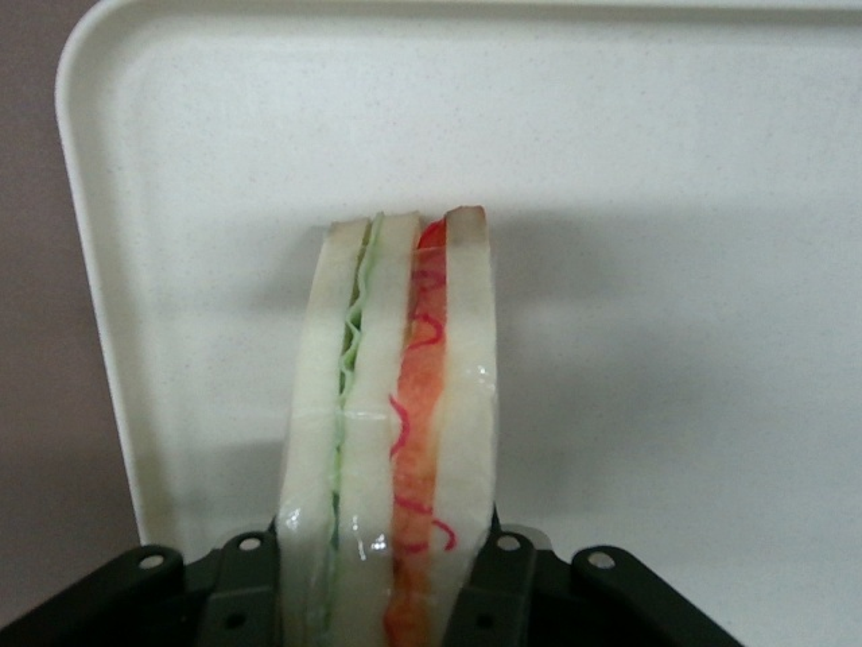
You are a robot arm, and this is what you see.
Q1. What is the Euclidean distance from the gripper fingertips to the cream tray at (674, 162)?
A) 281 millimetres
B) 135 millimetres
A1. B) 135 millimetres

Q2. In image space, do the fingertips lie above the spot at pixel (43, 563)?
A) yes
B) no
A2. A) yes

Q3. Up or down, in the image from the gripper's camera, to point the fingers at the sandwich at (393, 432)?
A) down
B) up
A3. B) up

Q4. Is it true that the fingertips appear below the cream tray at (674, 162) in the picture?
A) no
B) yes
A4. B) yes

